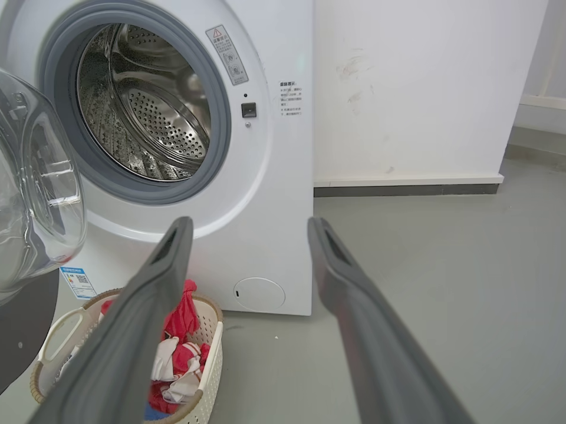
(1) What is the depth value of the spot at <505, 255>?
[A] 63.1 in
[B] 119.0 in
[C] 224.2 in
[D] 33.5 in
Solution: [D] 33.5 in
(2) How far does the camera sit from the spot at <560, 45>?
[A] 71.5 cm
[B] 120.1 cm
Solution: [B] 120.1 cm
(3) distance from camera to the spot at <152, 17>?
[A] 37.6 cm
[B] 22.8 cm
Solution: [A] 37.6 cm
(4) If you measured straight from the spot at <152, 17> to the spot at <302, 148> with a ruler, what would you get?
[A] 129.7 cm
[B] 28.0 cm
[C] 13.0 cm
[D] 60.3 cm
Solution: [B] 28.0 cm
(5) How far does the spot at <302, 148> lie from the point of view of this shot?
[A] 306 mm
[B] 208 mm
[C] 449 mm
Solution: [C] 449 mm
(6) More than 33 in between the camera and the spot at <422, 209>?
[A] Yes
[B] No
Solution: [A] Yes
